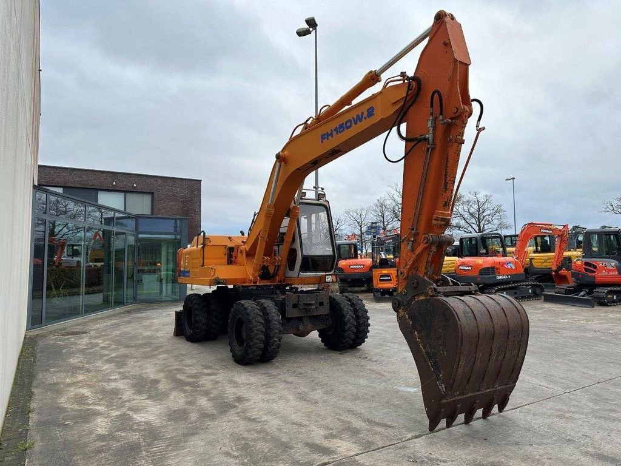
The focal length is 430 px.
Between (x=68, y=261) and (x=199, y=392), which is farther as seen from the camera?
(x=68, y=261)

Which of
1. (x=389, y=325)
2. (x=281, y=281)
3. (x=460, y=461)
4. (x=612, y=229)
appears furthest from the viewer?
(x=612, y=229)

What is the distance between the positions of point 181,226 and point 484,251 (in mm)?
12843

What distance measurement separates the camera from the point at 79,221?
40.5 ft

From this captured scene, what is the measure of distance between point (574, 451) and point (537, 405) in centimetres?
119

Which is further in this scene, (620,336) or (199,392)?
(620,336)

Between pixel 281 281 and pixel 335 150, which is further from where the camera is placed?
pixel 281 281

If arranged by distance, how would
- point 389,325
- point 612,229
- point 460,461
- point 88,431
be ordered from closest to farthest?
point 460,461, point 88,431, point 389,325, point 612,229

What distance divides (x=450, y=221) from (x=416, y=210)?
36cm

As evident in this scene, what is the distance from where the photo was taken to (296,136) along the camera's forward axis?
23.1ft

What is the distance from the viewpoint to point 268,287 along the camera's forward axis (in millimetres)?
8242

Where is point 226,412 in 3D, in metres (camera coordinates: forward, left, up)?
(4.91, 0.95, -2.03)

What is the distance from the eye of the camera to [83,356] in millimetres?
7879

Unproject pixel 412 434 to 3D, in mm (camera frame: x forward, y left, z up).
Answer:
(4203, -990, -1948)

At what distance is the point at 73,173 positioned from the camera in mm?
27938

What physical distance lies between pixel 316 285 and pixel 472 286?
4091 millimetres

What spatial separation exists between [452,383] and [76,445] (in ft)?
11.6

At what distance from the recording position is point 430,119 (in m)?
4.57

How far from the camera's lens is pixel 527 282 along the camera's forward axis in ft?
55.5

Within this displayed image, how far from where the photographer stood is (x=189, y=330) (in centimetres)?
922

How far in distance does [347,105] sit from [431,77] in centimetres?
186

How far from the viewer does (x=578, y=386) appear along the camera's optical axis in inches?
225

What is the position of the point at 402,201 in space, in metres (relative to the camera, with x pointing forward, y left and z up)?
(4.82, -1.02, 0.35)
